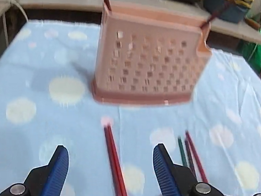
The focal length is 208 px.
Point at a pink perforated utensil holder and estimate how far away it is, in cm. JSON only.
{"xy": [148, 59], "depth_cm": 28.7}
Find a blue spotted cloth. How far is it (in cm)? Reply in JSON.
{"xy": [28, 111], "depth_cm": 29.7}
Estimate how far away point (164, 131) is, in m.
0.310
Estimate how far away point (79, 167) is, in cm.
24.9
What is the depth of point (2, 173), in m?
0.222
